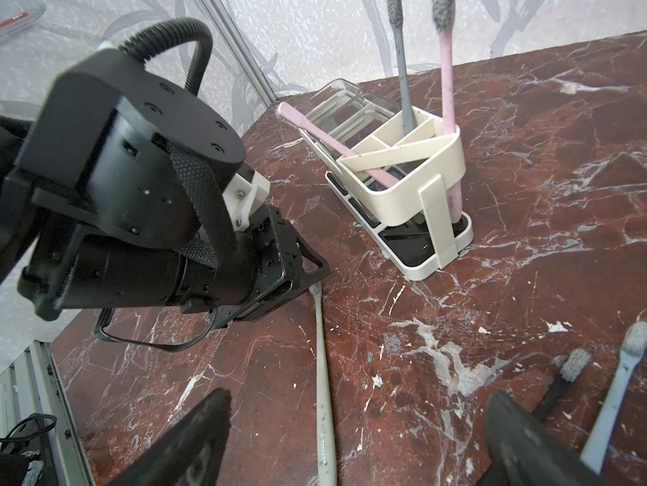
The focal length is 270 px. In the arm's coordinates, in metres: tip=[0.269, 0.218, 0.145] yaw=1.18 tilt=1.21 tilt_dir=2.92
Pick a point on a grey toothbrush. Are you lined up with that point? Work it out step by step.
Grey toothbrush: at (397, 24)
Going straight down, the gripper lands at: (434, 451)
Offset right in the picture ≈ 0.047 m (measured parallel to the ground, though from here the point appears left of the landing spot)
Offset up in the picture ≈ 0.219 m
Picture right, in the arm's axes = (cos(yaw), sin(yaw)) = (cos(1.18), sin(1.18)) = (0.381, 0.925)
Picture up, in the arm's axes = (-sin(yaw), cos(yaw)) = (-0.925, 0.381)
Move = offset right · picture right + offset up · picture up = 0.047 · (0.381, 0.925) + 0.219 · (-0.925, 0.381) = (-0.185, 0.127) m
New position = tip + move = (0.269, 0.218) + (-0.185, 0.127) = (0.084, 0.345) m
Length of the move = √((-0.185)² + 0.127²) = 0.224 m
Lined up (within 0.02 m)? 0.224 ≥ 0.02, so no
